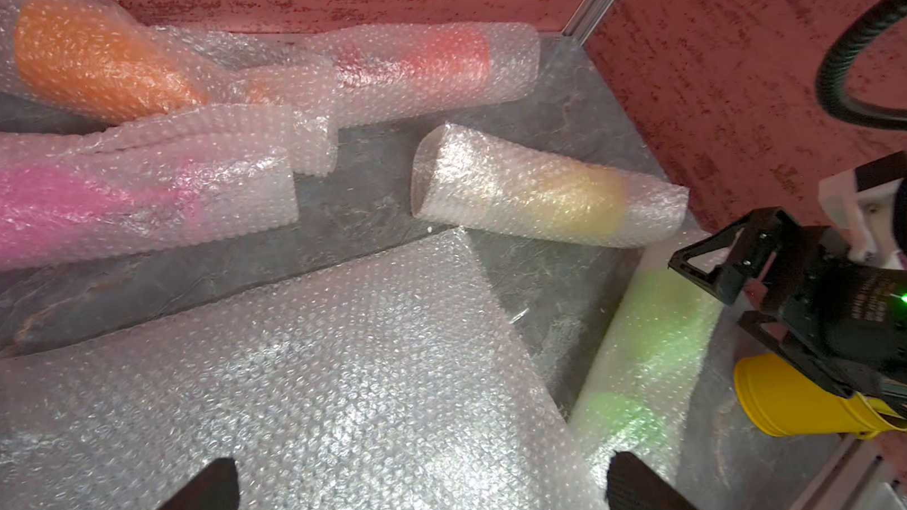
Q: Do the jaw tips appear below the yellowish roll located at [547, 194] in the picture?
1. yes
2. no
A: 1.
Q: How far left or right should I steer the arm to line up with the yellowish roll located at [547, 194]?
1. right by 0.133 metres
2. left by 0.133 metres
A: 1.
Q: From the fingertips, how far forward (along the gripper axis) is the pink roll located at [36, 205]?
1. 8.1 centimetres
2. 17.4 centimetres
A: 2.
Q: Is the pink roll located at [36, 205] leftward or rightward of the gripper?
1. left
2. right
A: 1.
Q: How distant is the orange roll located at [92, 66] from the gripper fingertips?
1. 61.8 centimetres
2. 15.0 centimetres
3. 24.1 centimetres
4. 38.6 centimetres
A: 4.
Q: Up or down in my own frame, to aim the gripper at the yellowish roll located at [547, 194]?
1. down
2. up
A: 1.
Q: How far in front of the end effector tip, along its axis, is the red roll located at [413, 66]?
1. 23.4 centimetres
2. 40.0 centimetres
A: 2.
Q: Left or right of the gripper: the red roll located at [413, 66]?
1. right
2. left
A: 2.
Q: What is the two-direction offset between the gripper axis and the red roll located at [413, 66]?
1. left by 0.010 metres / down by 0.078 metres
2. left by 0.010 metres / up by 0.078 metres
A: 2.
